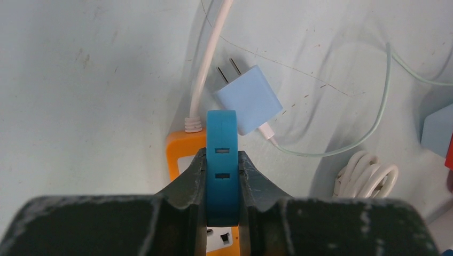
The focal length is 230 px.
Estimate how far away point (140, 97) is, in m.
0.189
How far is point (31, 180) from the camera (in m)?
0.182
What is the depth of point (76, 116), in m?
0.181
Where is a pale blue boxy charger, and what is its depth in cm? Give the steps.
Location: (247, 97)
Edge pixels: (236, 79), (263, 123)
Span in pixels = √((263 − 236)² + (123 − 79)²) = 52 px
Physical span ≈ 4.1 cm
Depth = focal length × physical span ÷ span in pixels = 230 × 4.1 ÷ 52 = 18.1 cm
